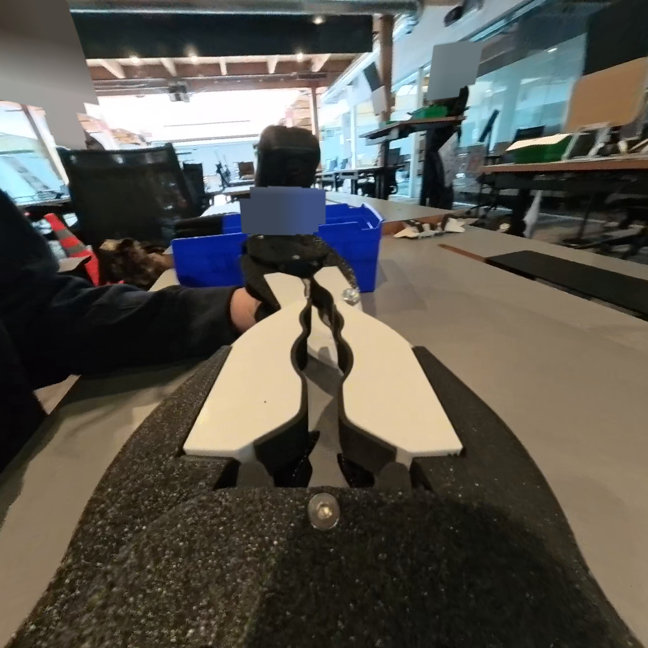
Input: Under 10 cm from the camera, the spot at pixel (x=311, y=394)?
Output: no
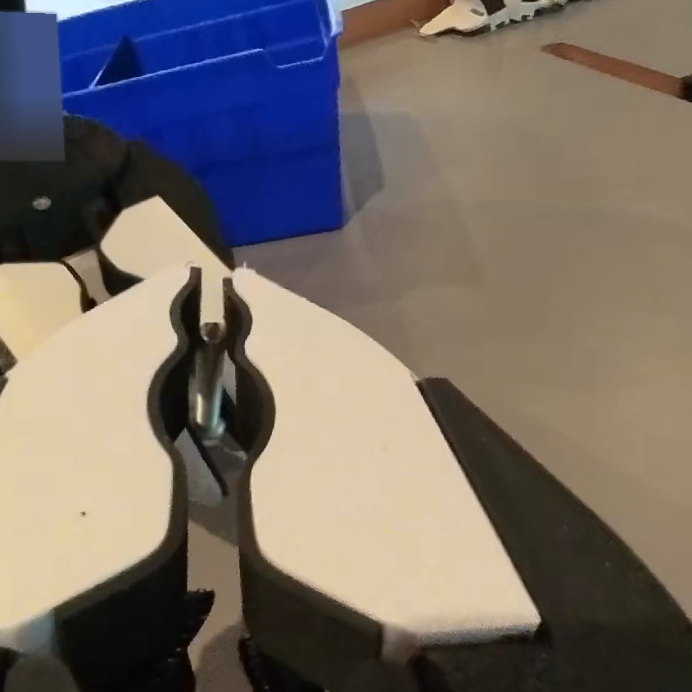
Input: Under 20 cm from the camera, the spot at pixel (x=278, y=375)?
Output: yes
